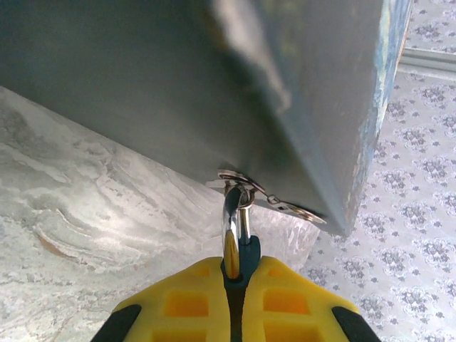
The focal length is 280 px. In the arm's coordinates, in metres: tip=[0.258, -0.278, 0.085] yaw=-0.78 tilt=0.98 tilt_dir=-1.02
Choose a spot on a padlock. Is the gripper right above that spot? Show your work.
Padlock: at (231, 229)
Spot straight below the gripper: (105, 194)
Error right in the image ≈ 0.002 m
Error up in the image ≈ 0.020 m (measured in the arm's xy plane; from this camera angle, the point appears below the landing spot)
Image right, in the arm's axes = (cos(yaw), sin(yaw)) = (cos(-0.78), sin(-0.78)) = (0.711, -0.703)
Image up, in the arm's axes = (-sin(yaw), cos(yaw)) = (0.703, 0.711)
Move = error right × image right + error up × image up = 0.002 × (0.711, -0.703) + 0.020 × (0.703, 0.711) = (0.015, 0.013) m
New position = tip + move = (0.258, -0.278) + (0.015, 0.013) = (0.273, -0.265) m
Distance to move = √(0.015² + 0.013²) = 0.01985 m
Lined up (within 0.02 m)? 0.01985 < 0.02, so yes
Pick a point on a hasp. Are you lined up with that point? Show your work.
Hasp: at (249, 184)
Spot straight below the gripper: (105, 194)
Error right in the image ≈ 0.017 m
Error up in the image ≈ 0.025 m
Image right, in the arm's axes = (cos(yaw), sin(yaw)) = (cos(-0.78), sin(-0.78)) = (0.711, -0.703)
Image up, in the arm's axes = (-sin(yaw), cos(yaw)) = (0.703, 0.711)
Move = error right × image right + error up × image up = 0.017 × (0.711, -0.703) + 0.025 × (0.703, 0.711) = (0.030, 0.006) m
New position = tip + move = (0.258, -0.278) + (0.030, 0.006) = (0.288, -0.272) m
Distance to move = √(0.030² + 0.006²) = 0.031 m
Lined up (within 0.02 m)? 0.031 ≥ 0.02, so no
